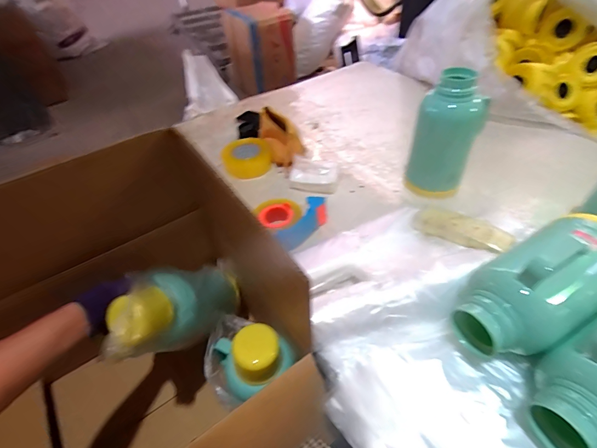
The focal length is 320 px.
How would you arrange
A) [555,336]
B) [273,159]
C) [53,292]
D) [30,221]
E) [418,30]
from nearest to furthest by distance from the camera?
1. [555,336]
2. [30,221]
3. [53,292]
4. [273,159]
5. [418,30]

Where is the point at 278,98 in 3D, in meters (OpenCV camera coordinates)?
(-0.079, -0.485, 1.255)

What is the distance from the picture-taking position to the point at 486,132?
855 mm

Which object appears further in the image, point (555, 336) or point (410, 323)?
point (410, 323)

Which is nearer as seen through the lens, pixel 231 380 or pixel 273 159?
pixel 231 380

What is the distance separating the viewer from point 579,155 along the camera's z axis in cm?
83.2

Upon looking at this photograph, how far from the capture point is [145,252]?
27.47 inches

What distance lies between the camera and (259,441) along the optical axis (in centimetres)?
45.2

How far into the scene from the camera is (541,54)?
1090 millimetres

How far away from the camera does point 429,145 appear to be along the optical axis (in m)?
0.714

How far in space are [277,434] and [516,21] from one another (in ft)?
4.814

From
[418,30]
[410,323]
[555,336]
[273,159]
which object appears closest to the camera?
[555,336]

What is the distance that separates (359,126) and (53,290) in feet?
3.012

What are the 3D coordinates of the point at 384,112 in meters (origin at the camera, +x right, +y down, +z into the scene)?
(0.294, -0.382, 1.103)

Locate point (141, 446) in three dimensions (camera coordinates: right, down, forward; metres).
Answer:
(-0.342, 0.484, 0.702)

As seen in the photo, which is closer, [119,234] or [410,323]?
[410,323]

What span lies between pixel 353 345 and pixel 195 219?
441 millimetres

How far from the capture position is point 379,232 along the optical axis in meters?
0.643

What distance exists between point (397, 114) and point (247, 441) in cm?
99.2

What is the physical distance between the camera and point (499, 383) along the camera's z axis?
44.0cm

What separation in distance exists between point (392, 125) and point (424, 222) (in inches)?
19.33

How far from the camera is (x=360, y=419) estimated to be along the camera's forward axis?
1.366ft

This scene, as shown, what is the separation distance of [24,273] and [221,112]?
33.76 inches
